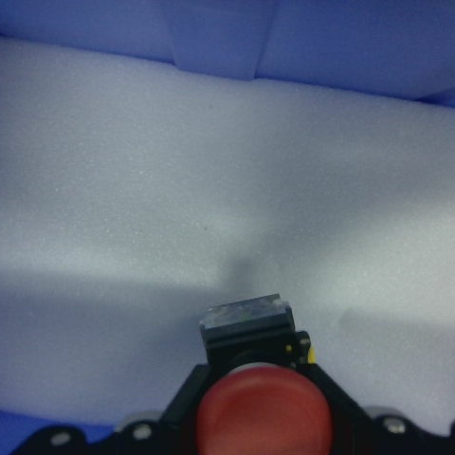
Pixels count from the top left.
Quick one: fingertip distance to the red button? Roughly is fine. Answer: approx. 4 centimetres
